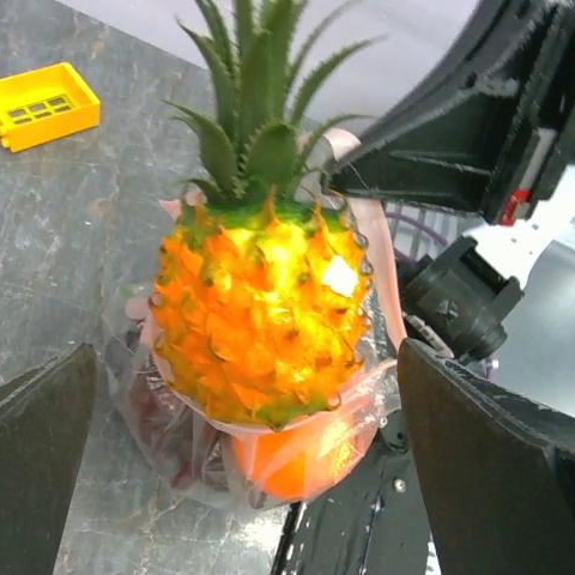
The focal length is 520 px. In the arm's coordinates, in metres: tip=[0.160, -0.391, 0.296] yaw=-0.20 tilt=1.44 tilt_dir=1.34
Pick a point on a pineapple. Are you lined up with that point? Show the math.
Pineapple: pixel (264, 312)
Going straight down, the gripper lands at: (159, 510)
Error right in the image ≈ 0.015 m
Error up in the image ≈ 0.035 m
Image right, in the arm's axes = (cos(yaw), sin(yaw)) = (cos(-0.20), sin(-0.20)) = (0.980, -0.199)
Image up, in the arm's axes = (-sin(yaw), cos(yaw)) = (0.199, 0.980)
Move = error right × image right + error up × image up = 0.015 × (0.980, -0.199) + 0.035 × (0.199, 0.980) = (0.022, 0.031) m
Goal = tip + move = (0.160, -0.391) + (0.022, 0.031) = (0.182, -0.360) m
Distance to move = √(0.022² + 0.031²) = 0.038 m
Lined up (within 0.02 m)? 0.038 ≥ 0.02, so no
